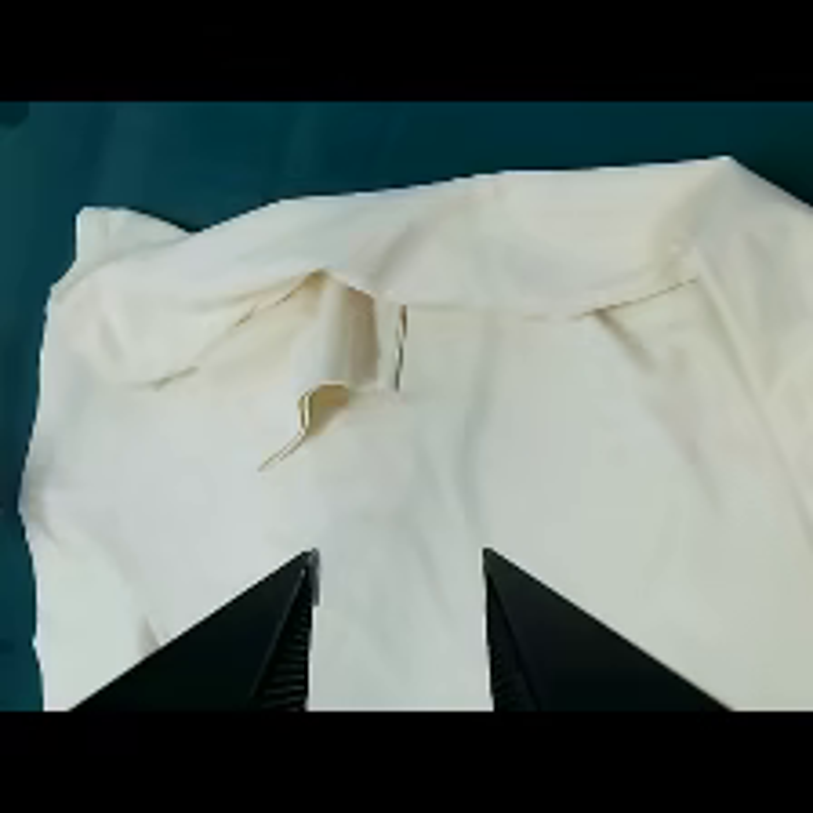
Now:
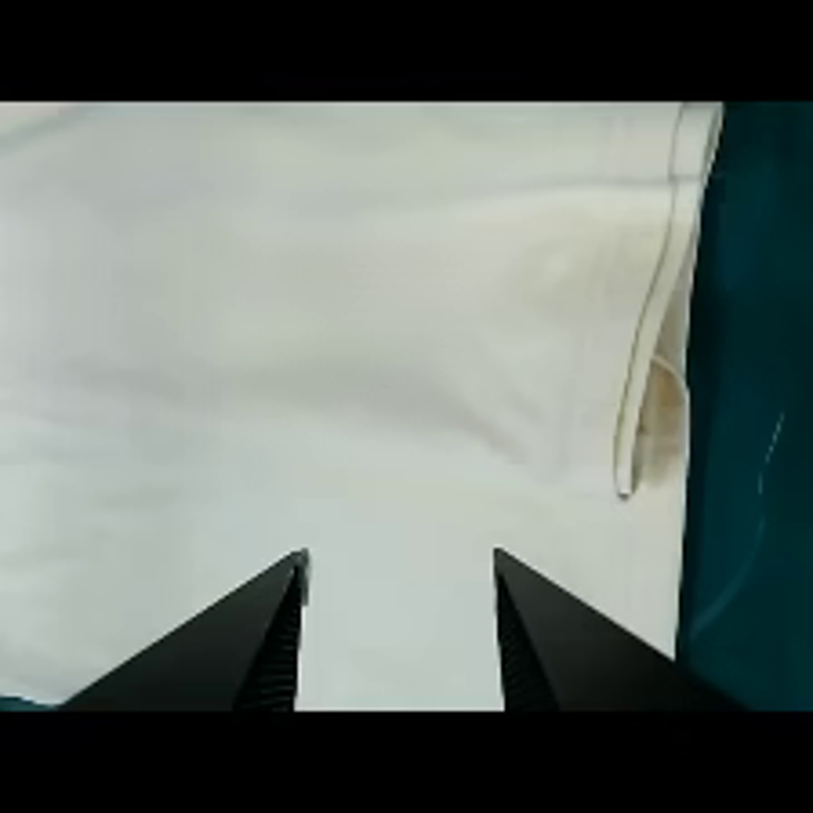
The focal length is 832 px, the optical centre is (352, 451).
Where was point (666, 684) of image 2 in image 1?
on the gripper
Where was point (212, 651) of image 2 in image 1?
on the gripper
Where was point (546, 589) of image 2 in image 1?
on the gripper
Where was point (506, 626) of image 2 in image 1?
on the gripper
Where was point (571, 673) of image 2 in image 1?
on the gripper
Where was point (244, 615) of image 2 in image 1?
on the gripper
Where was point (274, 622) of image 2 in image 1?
on the gripper
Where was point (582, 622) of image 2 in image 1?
on the gripper
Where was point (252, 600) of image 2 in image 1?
on the gripper
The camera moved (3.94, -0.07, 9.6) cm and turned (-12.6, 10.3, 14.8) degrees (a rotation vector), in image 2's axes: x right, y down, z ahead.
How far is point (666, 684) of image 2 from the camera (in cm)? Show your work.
Match in image 1: it moves with the camera, so can't triangulate
Depth by eye ~ 10.7 cm
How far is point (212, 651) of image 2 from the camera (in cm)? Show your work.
Match in image 1: it moves with the camera, so can't triangulate
Depth by eye ~ 12.1 cm
